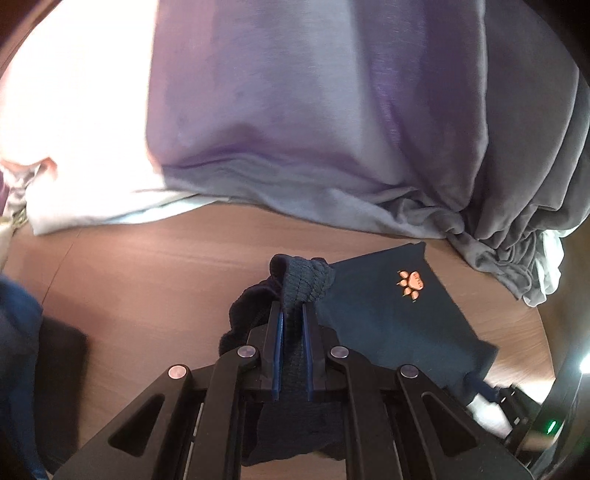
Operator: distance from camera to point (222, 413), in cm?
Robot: Approximately 4.9cm
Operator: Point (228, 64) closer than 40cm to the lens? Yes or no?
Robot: Yes
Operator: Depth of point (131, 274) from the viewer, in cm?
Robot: Approximately 22.3cm
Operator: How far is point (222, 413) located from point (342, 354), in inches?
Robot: Approximately 1.9in
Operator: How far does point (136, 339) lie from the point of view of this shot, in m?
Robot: Approximately 0.177m
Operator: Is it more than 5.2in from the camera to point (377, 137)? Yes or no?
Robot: Yes
